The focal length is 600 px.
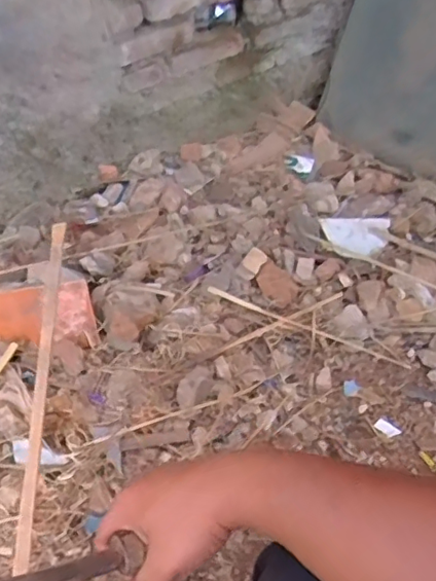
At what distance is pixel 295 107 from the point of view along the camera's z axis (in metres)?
1.721

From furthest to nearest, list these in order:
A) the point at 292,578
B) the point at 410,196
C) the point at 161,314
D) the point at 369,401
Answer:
the point at 410,196 > the point at 161,314 > the point at 369,401 > the point at 292,578

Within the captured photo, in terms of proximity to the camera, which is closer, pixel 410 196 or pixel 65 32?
pixel 65 32

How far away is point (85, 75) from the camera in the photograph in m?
1.340

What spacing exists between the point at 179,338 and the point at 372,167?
78.2 centimetres

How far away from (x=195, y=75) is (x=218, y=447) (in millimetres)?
969

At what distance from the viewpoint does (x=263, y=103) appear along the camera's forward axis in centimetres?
168.1

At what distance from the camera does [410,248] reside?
4.352ft

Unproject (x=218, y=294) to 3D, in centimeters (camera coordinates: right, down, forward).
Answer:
(0.2, 0.9, 119.0)

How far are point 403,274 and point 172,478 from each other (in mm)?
927

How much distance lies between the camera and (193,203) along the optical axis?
1451mm

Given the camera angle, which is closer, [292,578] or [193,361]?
[292,578]

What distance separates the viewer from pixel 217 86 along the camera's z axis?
5.170ft

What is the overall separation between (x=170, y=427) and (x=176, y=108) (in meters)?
0.871

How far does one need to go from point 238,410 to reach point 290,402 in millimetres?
94

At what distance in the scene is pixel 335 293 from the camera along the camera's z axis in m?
1.227

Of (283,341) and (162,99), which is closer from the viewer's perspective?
(283,341)

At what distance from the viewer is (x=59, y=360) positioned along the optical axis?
1.075 meters

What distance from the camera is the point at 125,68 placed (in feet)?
4.664

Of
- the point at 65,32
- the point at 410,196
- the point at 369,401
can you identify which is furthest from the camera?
the point at 410,196

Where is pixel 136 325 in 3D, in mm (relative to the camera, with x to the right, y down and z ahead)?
(-145, 64, 1077)

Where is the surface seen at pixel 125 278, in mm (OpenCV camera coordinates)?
(-181, -23, 1208)

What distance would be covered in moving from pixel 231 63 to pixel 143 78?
9.92 inches
